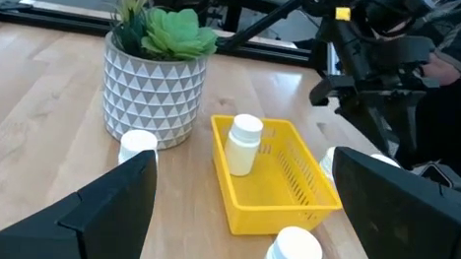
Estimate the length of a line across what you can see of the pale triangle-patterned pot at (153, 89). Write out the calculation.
Actual span: about 12.2 cm
Edge pixels: (105, 84), (199, 105)
Apparent span = sqrt((199 - 105)^2 + (105 - 84)^2) = 96 px
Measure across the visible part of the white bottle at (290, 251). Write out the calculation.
Actual span: about 4.3 cm
Edge pixels: (267, 251), (322, 251)
Apparent span = 322 - 267 = 55 px
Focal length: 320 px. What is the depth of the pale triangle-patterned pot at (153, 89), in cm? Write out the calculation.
Depth = focal length * actual span / apparent span = 320 * 12.2 / 96 = 40.7 cm
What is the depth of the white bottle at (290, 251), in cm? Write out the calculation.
Depth = focal length * actual span / apparent span = 320 * 4.3 / 55 = 25.0 cm
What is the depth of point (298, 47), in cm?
85.1
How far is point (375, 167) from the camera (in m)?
0.09
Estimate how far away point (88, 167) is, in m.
0.38
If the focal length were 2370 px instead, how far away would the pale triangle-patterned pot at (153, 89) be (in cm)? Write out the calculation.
Depth = focal length * actual span / apparent span = 2370 * 12.2 / 96 = 301.2 cm
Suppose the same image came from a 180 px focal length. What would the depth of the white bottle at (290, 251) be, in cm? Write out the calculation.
Depth = focal length * actual span / apparent span = 180 * 4.3 / 55 = 14.1 cm
